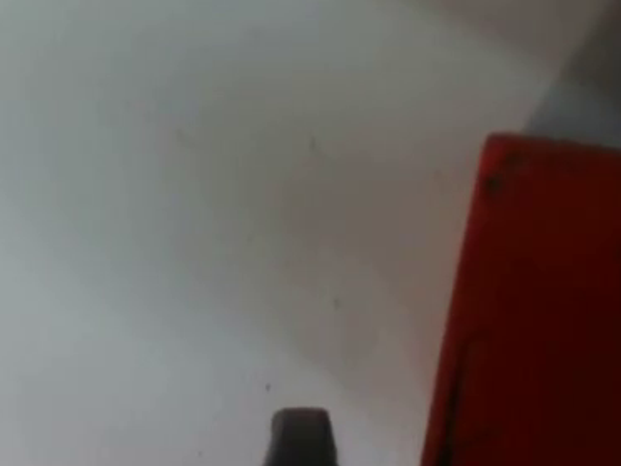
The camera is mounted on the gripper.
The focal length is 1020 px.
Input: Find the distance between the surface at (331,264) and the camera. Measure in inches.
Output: 5.8 in
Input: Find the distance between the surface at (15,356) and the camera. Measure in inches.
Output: 6.4 in
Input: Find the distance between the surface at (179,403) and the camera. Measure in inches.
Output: 6.1 in
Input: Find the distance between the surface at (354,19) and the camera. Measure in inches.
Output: 5.6 in
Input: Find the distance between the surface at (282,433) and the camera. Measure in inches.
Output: 4.4 in
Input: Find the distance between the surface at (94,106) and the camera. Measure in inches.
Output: 6.1 in
